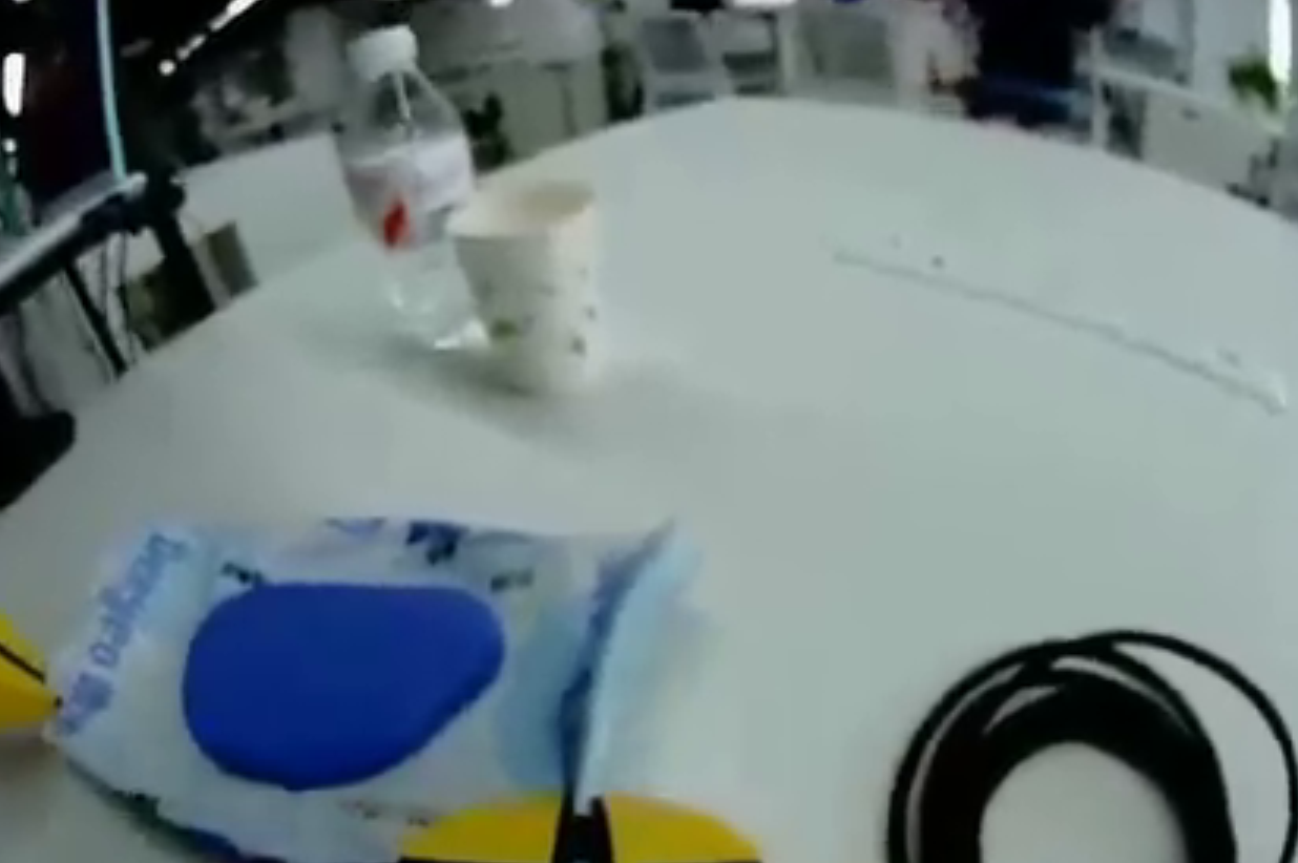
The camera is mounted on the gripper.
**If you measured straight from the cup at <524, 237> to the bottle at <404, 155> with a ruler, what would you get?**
9.5 cm

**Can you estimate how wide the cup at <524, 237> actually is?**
5.4 cm

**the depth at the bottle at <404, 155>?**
28.4 cm

